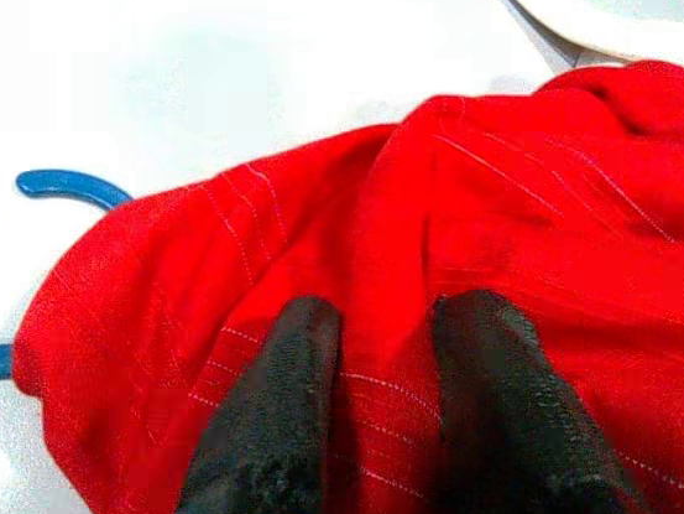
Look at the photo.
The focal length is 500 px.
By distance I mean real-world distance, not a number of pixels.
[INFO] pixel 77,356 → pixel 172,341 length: 2 cm
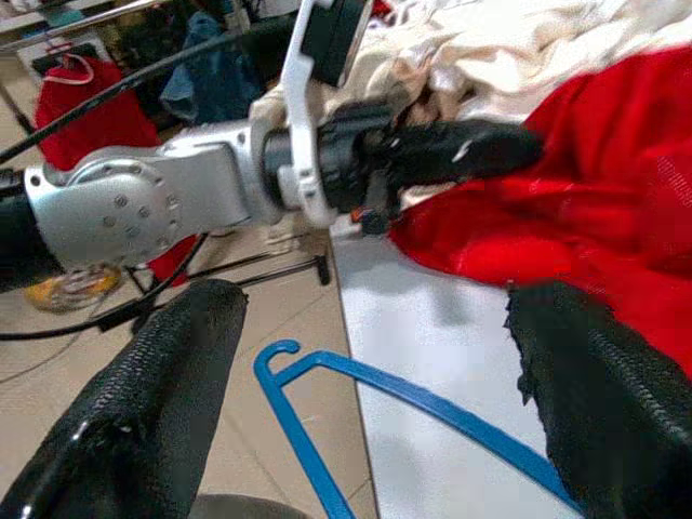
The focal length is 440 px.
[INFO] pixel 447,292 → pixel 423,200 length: 6 cm
